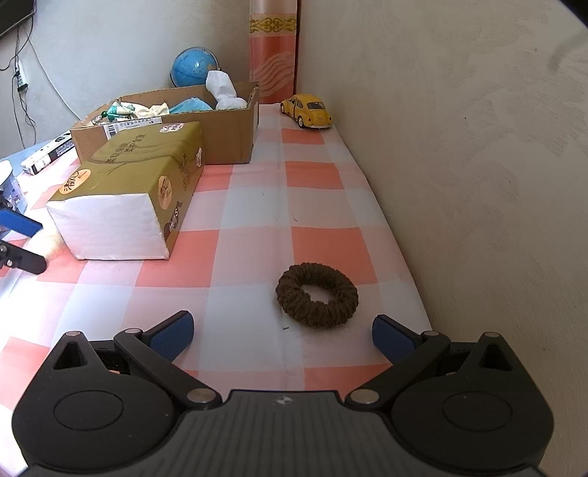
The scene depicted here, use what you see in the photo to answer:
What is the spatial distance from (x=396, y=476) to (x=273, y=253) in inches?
6.67

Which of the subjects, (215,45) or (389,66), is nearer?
(389,66)

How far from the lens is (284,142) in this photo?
34.3 centimetres

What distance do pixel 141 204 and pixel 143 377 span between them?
0.387 feet

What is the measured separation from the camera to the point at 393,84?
0.695 feet

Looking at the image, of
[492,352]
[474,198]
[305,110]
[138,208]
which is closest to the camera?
[492,352]

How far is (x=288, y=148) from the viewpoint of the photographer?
13.01 inches

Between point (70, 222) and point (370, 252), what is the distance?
0.740ft

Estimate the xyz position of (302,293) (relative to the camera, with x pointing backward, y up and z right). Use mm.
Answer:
(-152, -31, 5)

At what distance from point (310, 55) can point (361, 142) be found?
42.7 cm

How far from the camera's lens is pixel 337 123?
39.6 cm

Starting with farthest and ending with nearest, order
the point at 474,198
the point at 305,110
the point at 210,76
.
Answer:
1. the point at 305,110
2. the point at 210,76
3. the point at 474,198

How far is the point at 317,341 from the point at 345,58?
369 millimetres

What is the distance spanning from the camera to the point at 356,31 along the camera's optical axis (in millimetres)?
276

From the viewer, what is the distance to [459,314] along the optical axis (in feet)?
0.46

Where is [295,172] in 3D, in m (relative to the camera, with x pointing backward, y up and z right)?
(-0.283, 0.069, 0.002)

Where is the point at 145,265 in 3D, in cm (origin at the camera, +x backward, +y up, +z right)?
(-18.0, -1.9, -10.8)

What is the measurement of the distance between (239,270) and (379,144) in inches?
7.25

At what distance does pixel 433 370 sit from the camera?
0.07 m

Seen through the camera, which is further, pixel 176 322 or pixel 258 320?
pixel 258 320

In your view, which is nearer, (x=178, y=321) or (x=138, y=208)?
(x=178, y=321)

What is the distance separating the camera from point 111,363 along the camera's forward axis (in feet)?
0.23

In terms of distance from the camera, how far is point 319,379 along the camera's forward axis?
12.8cm
